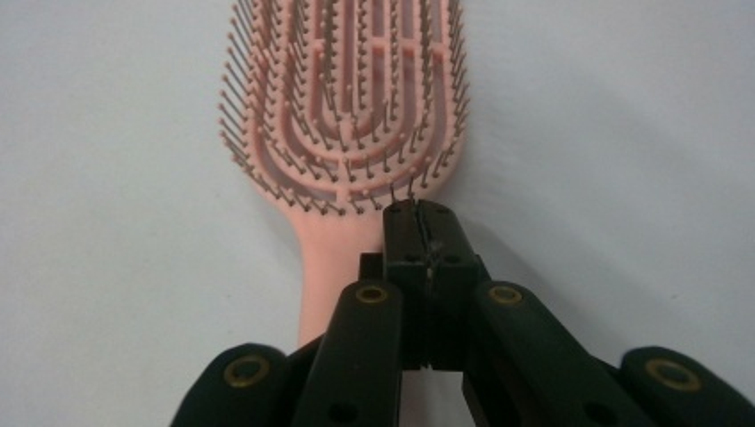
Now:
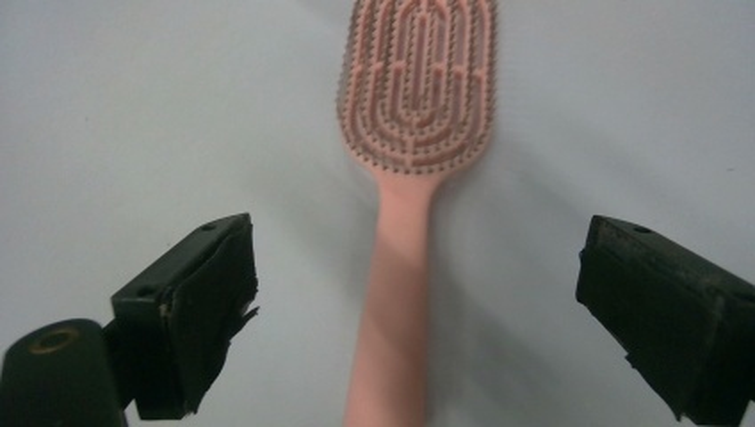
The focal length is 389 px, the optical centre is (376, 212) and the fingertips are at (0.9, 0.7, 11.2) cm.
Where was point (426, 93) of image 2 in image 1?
[362, 83]
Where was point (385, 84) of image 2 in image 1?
[301, 76]
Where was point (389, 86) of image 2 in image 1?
[307, 78]
